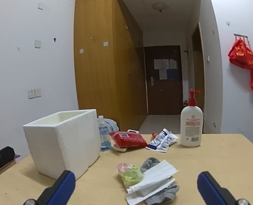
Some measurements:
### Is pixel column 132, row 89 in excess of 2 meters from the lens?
Yes

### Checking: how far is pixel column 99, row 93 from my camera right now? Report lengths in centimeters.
188.9 centimeters

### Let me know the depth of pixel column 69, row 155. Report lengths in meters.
0.323 meters

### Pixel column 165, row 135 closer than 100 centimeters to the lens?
Yes

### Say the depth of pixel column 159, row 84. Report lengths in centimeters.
412.7 centimeters

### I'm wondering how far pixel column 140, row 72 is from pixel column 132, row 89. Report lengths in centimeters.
103.8 centimeters

